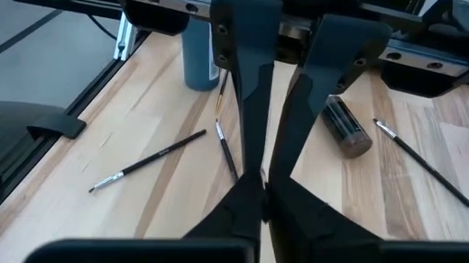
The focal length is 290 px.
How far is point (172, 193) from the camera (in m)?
0.296
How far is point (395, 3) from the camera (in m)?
0.390
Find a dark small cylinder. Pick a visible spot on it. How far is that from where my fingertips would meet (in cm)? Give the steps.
Where the fingertips would meet: at (264, 179), depth ≈ 10.9 cm
Dark small cylinder: at (343, 125), depth ≈ 33.7 cm
Ahead = object depth − fingertip depth = 33.7 − 10.9 = 22.8 cm
Right of the fingertips ≈ 11.2 cm
Down from the fingertips ≈ -2.3 cm
Total distance = √(ahead² + right² + down²) = √(22.8² + 11.2² + (-2.3)²) = 25.5 cm
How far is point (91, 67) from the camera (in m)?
1.754
